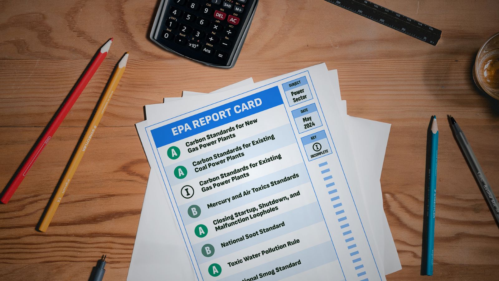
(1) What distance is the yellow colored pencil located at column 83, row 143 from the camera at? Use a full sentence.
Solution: Measured from the camera, the yellow colored pencil located at column 83, row 143 is 0.304 m away.
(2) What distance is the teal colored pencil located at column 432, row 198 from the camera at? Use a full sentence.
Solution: Measured from the camera, the teal colored pencil located at column 432, row 198 is 0.313 m away.
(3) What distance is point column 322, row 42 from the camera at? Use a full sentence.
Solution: Measured from the camera, point column 322, row 42 is 0.317 m away.
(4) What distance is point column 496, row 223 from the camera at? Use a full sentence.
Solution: Measured from the camera, point column 496, row 223 is 0.320 m away.
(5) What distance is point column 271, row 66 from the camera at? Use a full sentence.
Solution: Measured from the camera, point column 271, row 66 is 0.315 m away.
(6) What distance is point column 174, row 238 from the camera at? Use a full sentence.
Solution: Measured from the camera, point column 174, row 238 is 0.306 m away.
